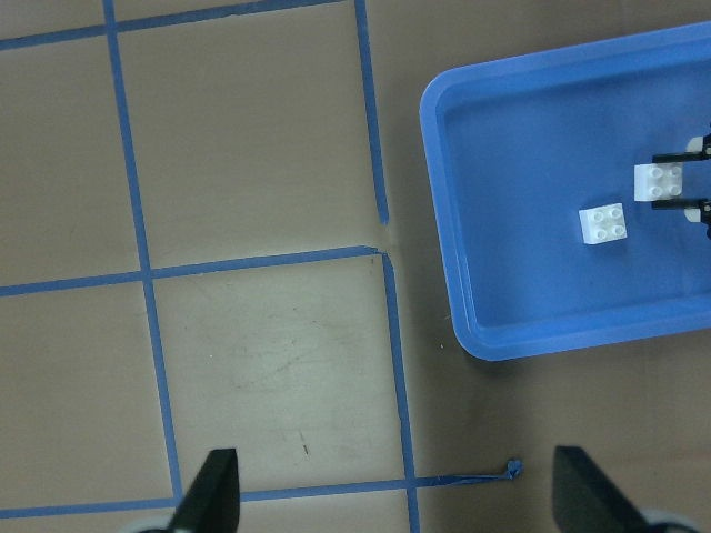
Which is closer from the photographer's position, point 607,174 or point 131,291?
point 607,174

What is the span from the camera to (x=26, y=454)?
1.766 feet

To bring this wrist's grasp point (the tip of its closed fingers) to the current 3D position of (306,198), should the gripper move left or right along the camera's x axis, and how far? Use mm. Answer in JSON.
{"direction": "left", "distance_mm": 63}

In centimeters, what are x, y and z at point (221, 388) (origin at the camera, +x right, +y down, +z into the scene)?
(-13.8, 12.1, 52.1)

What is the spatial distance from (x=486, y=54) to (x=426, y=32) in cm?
6.0

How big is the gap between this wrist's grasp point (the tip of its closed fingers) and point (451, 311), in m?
0.321

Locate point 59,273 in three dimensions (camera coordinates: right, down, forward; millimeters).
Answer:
(-302, 5, 520)

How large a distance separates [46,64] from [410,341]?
1.473ft

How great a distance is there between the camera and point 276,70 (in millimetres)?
492

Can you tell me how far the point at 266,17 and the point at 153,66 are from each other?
0.119 metres

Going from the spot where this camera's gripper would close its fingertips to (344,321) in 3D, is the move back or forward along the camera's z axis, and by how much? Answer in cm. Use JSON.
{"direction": "forward", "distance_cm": 34.9}

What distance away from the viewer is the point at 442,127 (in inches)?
18.98

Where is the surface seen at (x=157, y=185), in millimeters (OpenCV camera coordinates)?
(-198, -81, 507)

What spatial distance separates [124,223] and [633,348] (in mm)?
512

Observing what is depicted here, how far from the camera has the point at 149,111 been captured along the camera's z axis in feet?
1.646

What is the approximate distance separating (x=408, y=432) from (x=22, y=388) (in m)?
0.400

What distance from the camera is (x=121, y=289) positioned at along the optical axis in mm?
518

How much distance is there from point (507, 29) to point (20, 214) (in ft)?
1.667

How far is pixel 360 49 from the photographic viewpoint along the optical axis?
19.15 inches

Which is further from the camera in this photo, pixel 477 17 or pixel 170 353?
pixel 170 353

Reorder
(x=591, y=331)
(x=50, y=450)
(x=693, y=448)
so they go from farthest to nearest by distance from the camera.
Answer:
(x=50, y=450) > (x=693, y=448) > (x=591, y=331)

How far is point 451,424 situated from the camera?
51.2 centimetres

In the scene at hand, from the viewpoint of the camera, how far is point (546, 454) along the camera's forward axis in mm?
510

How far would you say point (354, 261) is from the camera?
50.4cm

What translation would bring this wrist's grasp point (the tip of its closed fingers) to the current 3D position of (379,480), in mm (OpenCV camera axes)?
(9, 157, 361)

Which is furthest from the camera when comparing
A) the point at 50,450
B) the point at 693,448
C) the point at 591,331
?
the point at 50,450
